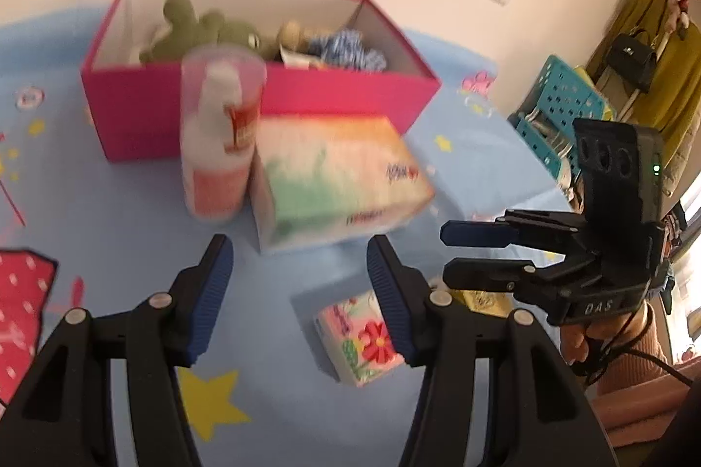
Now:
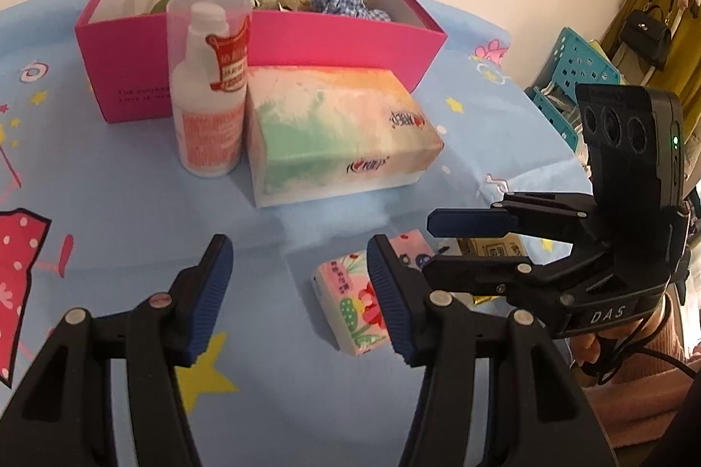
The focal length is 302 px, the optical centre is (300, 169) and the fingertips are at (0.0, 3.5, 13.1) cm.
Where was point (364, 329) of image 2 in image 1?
[364, 365]
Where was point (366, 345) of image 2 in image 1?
[365, 378]
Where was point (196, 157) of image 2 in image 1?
[203, 207]
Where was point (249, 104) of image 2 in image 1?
[256, 157]
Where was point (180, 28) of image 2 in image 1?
[193, 85]
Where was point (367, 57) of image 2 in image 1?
[364, 105]
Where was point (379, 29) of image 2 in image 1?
[377, 81]
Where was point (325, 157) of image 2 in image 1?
[328, 212]
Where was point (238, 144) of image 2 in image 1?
[243, 191]
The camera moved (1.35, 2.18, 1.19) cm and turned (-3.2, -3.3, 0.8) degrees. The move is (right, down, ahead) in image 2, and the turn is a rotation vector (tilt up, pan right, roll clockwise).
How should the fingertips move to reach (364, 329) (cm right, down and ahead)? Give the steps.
Match in image 1: (364, 365)
Lens distortion: too large to triangulate
Depth by eye ≈ 13.2 cm
Right of the camera ≈ 3.2 cm
Down from the camera ≈ 7.9 cm
From the fingertips = (right, down, depth) - fingertips = (3.2, 7.9, 13.2) - (0.0, 3.5, 13.1) = (3.2, 4.4, 0.1) cm
Between the fingers? no
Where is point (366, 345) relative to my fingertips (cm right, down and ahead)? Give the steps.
Match in image 1: (365, 378)
Lens distortion: too large to triangulate
Depth by eye ≈ 12.6 cm
Right of the camera ≈ 3.2 cm
Down from the camera ≈ 8.5 cm
From the fingertips = (right, down, depth) - fingertips = (3.2, 8.5, 12.6) - (0.0, 3.5, 13.1) = (3.2, 5.0, -0.5) cm
Between the fingers? no
